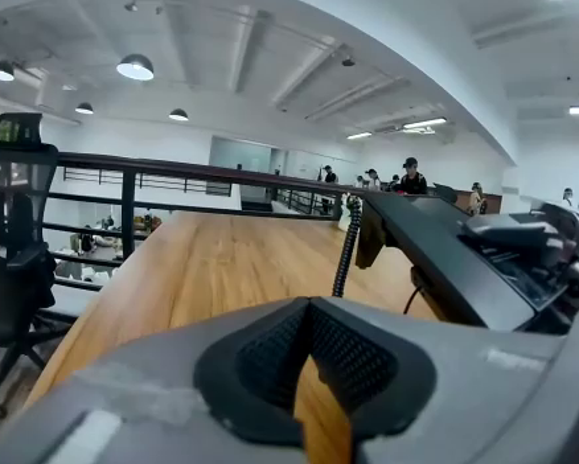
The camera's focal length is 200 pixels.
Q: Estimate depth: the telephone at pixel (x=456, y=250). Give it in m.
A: About 0.133 meters from the camera.
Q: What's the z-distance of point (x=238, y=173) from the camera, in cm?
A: Approximately 103.1 centimeters.
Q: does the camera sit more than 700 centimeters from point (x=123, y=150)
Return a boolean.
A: False
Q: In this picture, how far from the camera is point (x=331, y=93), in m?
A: It's 4.093 meters away.
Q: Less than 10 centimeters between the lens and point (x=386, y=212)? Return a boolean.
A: False
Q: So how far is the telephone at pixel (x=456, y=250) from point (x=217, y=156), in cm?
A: I'd say 638.1 centimeters.
